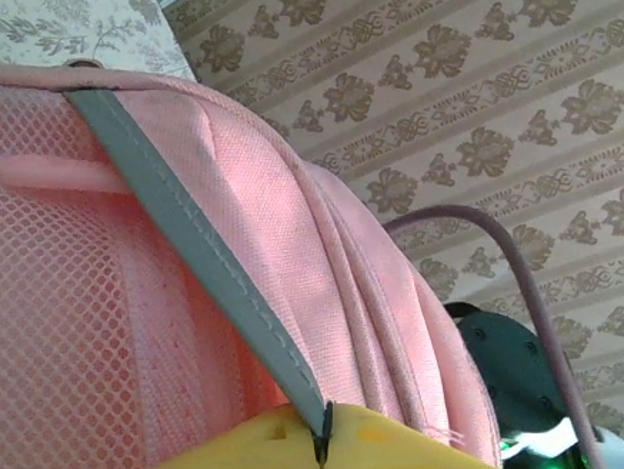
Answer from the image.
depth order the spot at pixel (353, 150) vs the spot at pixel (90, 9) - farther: the spot at pixel (353, 150)
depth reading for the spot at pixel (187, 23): 792 millimetres
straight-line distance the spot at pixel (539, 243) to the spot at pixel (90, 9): 616 millimetres
